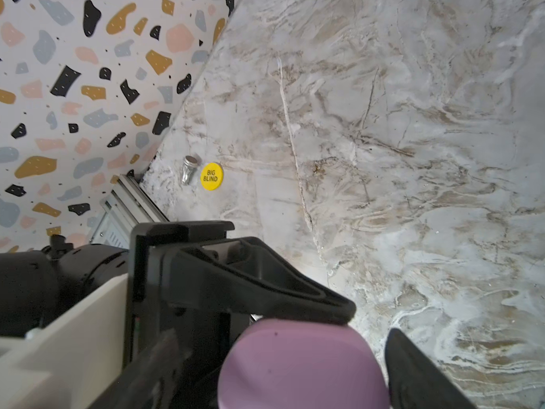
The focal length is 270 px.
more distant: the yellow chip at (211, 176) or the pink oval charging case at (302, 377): The yellow chip.
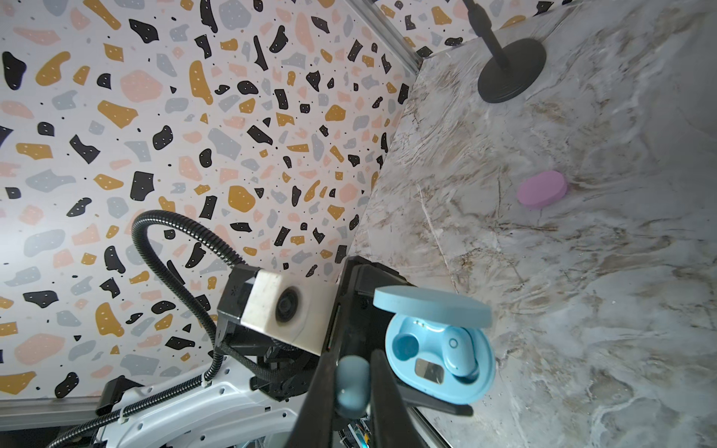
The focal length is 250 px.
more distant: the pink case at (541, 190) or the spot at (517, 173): The spot at (517, 173).
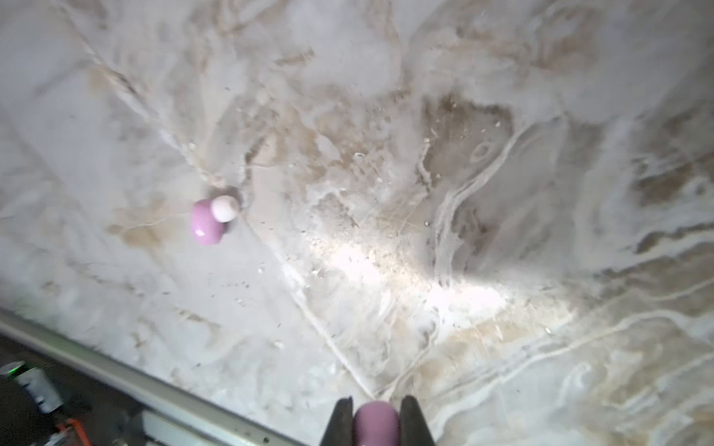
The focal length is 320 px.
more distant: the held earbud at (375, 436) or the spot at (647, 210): The spot at (647, 210).
